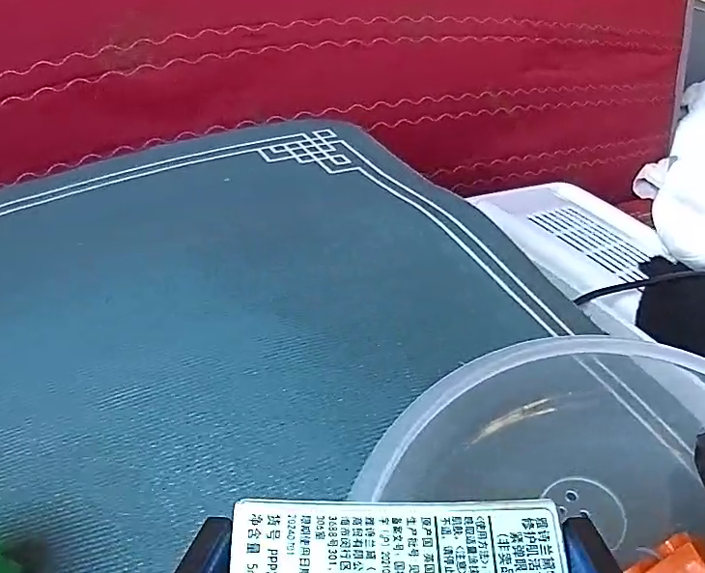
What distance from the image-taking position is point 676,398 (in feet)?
0.755

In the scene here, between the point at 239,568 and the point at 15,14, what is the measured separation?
0.530m

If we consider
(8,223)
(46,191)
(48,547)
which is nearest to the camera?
(48,547)

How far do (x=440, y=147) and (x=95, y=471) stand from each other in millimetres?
610

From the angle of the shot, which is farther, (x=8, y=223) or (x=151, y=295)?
(x=8, y=223)

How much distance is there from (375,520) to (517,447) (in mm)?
138

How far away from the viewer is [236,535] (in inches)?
3.89

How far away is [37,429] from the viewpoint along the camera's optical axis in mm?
238

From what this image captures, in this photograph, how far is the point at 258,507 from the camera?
0.103 m

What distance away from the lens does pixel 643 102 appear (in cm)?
91.9

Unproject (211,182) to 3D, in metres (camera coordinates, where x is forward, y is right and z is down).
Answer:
(0.439, -0.107, -0.081)

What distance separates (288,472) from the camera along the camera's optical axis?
0.747 feet

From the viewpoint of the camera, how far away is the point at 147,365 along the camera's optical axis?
275mm

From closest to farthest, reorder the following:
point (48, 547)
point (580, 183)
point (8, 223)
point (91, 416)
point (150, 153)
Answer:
point (48, 547) → point (91, 416) → point (8, 223) → point (150, 153) → point (580, 183)

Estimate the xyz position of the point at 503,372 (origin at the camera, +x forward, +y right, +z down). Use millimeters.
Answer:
(220, 58, 32)

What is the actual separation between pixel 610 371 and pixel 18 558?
0.254 m

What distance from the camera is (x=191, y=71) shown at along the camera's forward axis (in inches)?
21.31

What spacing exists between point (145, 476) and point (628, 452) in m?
0.203

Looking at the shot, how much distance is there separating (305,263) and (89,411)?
15.3cm

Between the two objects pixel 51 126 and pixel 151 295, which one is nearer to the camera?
pixel 151 295

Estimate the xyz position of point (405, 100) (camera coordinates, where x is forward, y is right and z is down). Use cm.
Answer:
(67.9, 5.9, -22.2)

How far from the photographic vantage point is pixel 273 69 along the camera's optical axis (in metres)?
0.583
